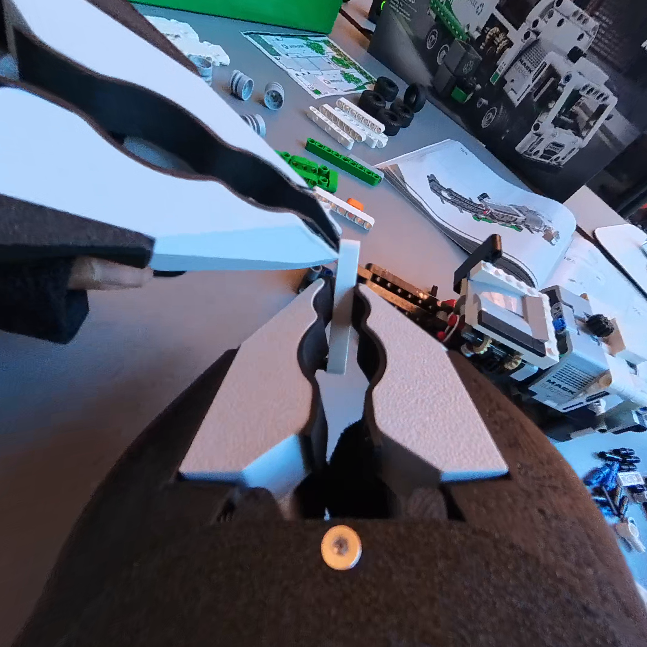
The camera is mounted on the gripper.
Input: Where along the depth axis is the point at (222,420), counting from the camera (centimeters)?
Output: 7.6
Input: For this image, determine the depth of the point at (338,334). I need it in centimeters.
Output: 13.1
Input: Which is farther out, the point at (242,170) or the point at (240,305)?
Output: point at (240,305)
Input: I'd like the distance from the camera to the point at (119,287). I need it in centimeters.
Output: 10.3
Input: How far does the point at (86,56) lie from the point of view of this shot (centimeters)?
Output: 8.4
